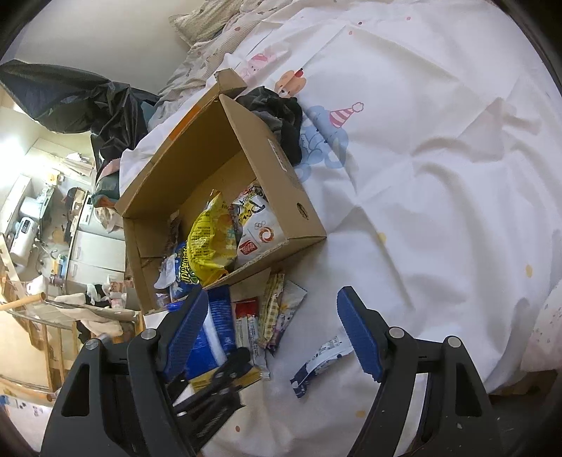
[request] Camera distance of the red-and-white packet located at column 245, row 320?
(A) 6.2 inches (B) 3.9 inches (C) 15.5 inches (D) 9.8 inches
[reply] D
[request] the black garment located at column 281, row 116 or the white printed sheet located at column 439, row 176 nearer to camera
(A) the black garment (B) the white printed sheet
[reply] B
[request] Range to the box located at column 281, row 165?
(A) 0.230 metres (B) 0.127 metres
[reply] A
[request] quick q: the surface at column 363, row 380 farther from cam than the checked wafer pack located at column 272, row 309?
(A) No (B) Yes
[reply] A
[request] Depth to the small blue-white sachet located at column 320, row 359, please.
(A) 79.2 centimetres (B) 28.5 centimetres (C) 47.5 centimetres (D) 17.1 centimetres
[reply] D
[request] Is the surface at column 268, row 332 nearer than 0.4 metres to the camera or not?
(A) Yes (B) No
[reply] A
